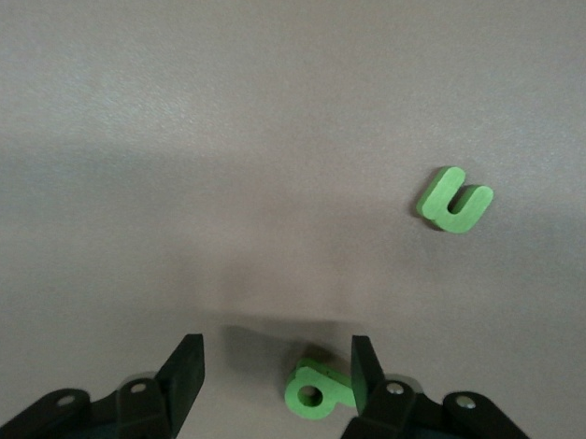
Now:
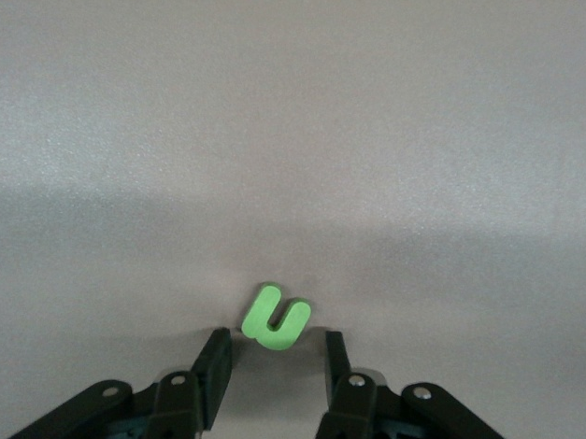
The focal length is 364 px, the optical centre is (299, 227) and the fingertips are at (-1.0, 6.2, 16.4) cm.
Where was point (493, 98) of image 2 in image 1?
out of view
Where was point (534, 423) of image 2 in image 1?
out of view
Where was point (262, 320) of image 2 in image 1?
[443, 202]
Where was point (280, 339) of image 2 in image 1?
[459, 222]
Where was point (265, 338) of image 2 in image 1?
[444, 220]
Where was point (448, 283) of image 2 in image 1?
out of view
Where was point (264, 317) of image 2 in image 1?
[445, 198]
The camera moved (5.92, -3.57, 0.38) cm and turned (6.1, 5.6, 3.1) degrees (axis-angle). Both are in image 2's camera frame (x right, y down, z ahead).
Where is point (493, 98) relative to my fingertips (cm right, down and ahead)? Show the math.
In image 1: out of view, so can't triangulate
Estimated depth ≈ 15.9 cm
Right of the camera = (x − centre x) × depth / focal length = (493 − 299) × 15.9 / 364 = 8.5 cm
Down from the camera = (y − centre y) × depth / focal length = (98 − 227) × 15.9 / 364 = -5.6 cm
From the fingertips = (right, down, depth) − fingertips = (8.5, -5.6, 15.9) − (-1.0, 6.2, 16.4) = (9.5, -11.8, -0.5) cm
Between the fingers? no
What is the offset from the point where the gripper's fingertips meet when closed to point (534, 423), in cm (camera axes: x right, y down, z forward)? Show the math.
In image 1: out of view, so can't triangulate
Estimated depth ≈ 16.8 cm
Right of the camera ≈ 11.0 cm
Down from the camera ≈ 9.2 cm
From the fingertips = (right, down, depth) − fingertips = (11.0, 9.2, 16.8) − (-1.0, 6.2, 16.4) = (12.0, 3.0, 0.4) cm
Between the fingers? no
